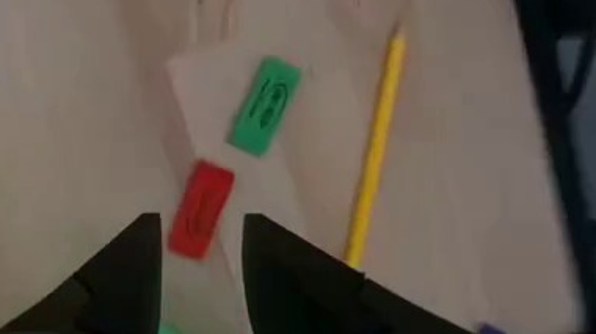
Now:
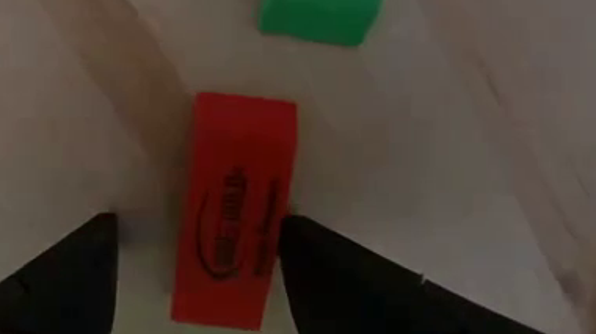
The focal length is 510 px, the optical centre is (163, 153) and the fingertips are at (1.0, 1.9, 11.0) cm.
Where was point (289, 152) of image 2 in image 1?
[229, 188]
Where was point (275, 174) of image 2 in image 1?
[223, 194]
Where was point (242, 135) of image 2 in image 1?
[216, 178]
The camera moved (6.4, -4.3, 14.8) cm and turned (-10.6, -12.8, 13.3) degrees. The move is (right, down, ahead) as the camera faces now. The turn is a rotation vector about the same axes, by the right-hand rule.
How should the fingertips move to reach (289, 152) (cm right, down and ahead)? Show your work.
Same point in image 1: (229, 188)
Lens distortion: small
Without the rotation = (229, 188) rotated by (10.6, 12.8, -13.3) degrees = (346, 62)
Disparity in y = 62 − 152 = -90 px
Pixels from centre = 62 − 153 = -91 px
Depth = (focal length × move down − pixels from centre × move ahead) / disparity = (510 × (-4.3) − (-91) × 14.8) / (-90) = (-2193 − (-1346.8)) / (-90) = -846.2 / (-90) = 9.4 cm
Right of the camera = (x − centre x) × depth / focal length = (289 − 163) × 9.4 / 510 = 2.3 cm
Down from the camera = (y − centre y) × depth / focal length = (152 − 153) × 9.4 / 510 = 0.0 cm
From the fingertips = (right, down, depth) − fingertips = (2.3, 0.0, 9.4) − (1.0, 1.9, 11.0) = (1.3, -1.9, -1.6) cm
Between the fingers? no
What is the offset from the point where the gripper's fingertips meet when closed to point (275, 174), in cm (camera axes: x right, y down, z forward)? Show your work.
Same point in image 1: (223, 194)
Lens distortion: small
Without the rotation = (223, 194) rotated by (10.6, 12.8, -13.3) degrees = (341, 70)
Disparity in y = 70 − 174 = -104 px
Pixels from centre = 70 − 153 = -83 px
Depth = (focal length × move down − pixels from centre × move ahead) / disparity = (510 × (-4.3) − (-83) × 14.8) / (-104) = (-2193 − (-1228.4)) / (-104) = -964.6 / (-104) = 9.3 cm
Right of the camera = (x − centre x) × depth / focal length = (275 − 163) × 9.3 / 510 = 2.0 cm
Down from the camera = (y − centre y) × depth / focal length = (174 − 153) × 9.3 / 510 = 0.4 cm
From the fingertips = (right, down, depth) − fingertips = (2.0, 0.4, 9.3) − (1.0, 1.9, 11.0) = (1.0, -1.5, -1.7) cm
Between the fingers? no
